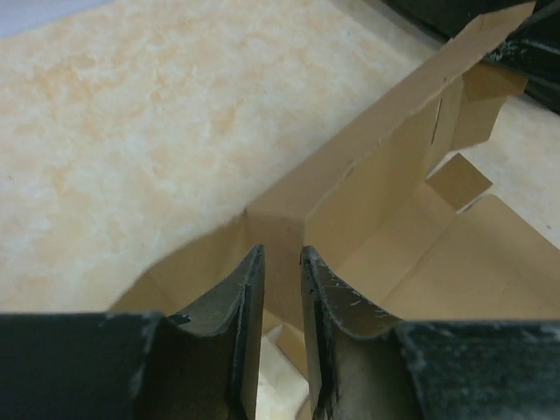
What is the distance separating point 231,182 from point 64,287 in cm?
19.8

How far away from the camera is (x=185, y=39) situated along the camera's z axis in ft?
1.531

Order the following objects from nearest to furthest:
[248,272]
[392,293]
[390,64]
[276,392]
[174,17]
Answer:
[248,272] < [276,392] < [392,293] < [174,17] < [390,64]

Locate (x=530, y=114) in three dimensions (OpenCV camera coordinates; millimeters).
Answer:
(379, -148, 519)

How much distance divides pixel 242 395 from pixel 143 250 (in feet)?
1.027

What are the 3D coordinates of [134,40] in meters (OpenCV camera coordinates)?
(-0.201, -0.227, 0.453)

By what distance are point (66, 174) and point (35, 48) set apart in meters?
0.187

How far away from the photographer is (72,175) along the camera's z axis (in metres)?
0.371

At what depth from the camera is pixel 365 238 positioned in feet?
1.281

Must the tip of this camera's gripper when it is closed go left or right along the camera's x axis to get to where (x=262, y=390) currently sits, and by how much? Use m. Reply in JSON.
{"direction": "left", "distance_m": 0.022}

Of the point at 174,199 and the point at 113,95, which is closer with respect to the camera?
the point at 174,199

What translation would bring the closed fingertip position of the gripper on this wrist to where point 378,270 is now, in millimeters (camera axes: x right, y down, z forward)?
(105, 49, 235)

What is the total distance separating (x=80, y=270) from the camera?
1.101ft

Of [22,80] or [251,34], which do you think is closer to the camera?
[22,80]

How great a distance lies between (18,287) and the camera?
322 mm

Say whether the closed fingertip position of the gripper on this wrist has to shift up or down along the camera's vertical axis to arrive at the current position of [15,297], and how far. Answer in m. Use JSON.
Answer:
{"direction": "down", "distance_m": 0.062}

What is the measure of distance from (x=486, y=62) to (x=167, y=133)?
33.6 centimetres

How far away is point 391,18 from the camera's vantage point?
552 millimetres

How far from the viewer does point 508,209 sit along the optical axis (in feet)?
1.422

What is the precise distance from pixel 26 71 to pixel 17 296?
273 mm

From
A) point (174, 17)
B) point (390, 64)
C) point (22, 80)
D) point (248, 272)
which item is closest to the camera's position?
point (248, 272)

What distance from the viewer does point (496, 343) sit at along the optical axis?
0.032 metres

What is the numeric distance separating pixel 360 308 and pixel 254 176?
1.095 feet

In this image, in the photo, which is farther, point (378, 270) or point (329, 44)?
point (329, 44)

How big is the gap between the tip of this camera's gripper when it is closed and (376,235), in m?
0.272

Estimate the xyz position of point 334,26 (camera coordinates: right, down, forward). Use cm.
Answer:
(7.8, -28.3, 52.3)

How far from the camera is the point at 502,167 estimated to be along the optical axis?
0.471 m
